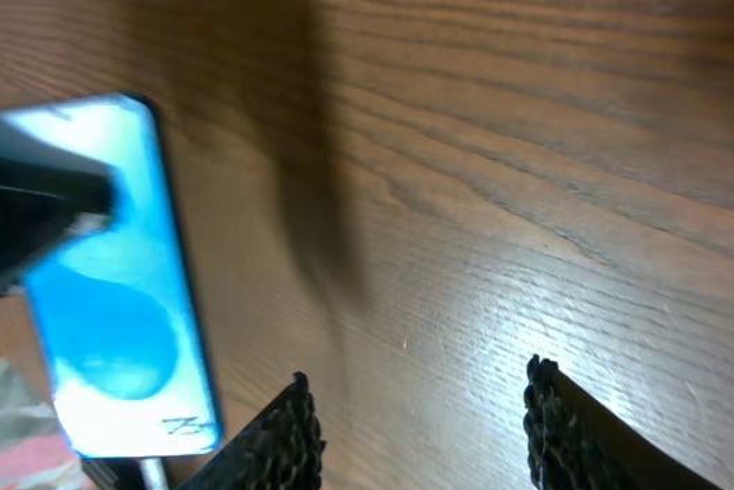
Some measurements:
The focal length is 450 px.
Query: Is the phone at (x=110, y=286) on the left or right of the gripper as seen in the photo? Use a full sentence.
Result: Relative to my fingers, the phone at (x=110, y=286) is on my left.
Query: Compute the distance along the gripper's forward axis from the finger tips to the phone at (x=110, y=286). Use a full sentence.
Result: Looking down the gripper's axis, the fingertips are behind the phone at (x=110, y=286) by 3.7 inches.
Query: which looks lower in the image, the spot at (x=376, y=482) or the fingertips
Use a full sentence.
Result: In the image, the spot at (x=376, y=482) appears lower than the fingertips.
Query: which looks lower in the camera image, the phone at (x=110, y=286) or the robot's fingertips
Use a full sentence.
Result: The robot's fingertips are lower in the camera image.
